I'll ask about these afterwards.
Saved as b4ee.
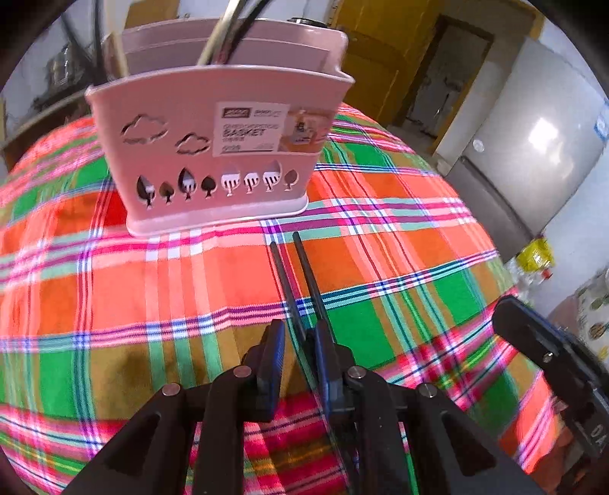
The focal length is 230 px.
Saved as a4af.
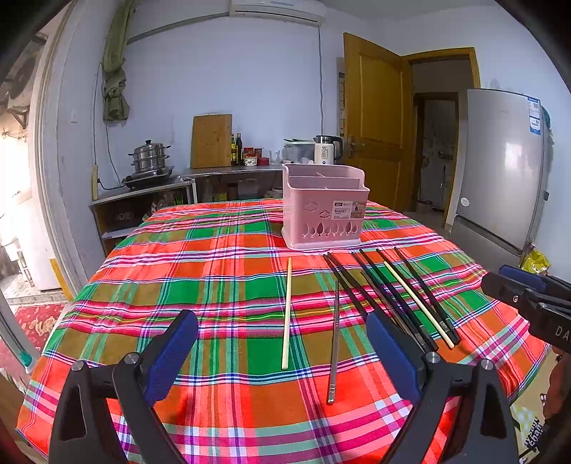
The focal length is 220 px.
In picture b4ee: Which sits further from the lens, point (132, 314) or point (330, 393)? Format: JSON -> {"answer": "point (132, 314)"}
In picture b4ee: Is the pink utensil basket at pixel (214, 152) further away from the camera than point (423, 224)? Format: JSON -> {"answer": false}
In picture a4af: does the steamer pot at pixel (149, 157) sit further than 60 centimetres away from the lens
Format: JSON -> {"answer": true}
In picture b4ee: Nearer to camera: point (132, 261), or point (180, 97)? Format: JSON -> {"answer": "point (180, 97)"}
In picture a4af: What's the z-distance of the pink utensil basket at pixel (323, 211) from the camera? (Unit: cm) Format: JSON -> {"answer_cm": 36.0}
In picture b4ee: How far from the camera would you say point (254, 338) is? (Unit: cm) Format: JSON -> {"answer_cm": 11.9}
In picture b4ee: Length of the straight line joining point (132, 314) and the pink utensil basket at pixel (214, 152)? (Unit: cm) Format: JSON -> {"answer_cm": 10.3}
